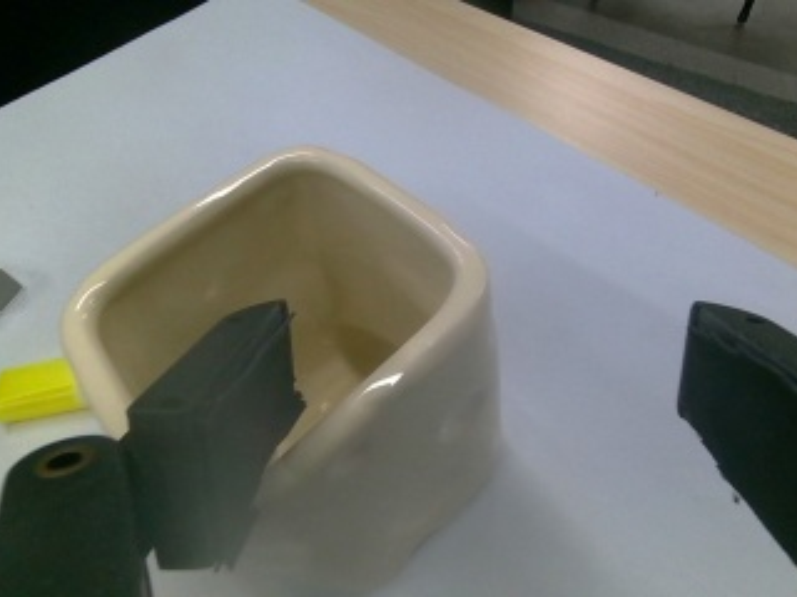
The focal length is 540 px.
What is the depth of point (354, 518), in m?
0.122
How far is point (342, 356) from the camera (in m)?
0.220
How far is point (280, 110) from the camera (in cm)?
33.8
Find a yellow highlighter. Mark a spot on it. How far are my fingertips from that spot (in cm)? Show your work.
Where the fingertips would meet: pixel (480, 329), depth ≈ 11.2 cm
Yellow highlighter: pixel (33, 391), depth ≈ 22.5 cm
Forward = object depth - fingertip depth = 22.5 - 11.2 = 11.3 cm
Right of the fingertips ≈ -17.8 cm
Down from the fingertips ≈ 3.3 cm
Total distance = sqrt(forward^2 + right^2 + down^2) = sqrt(11.3^2 + (-17.8)^2 + 3.3^2) = 21.3 cm
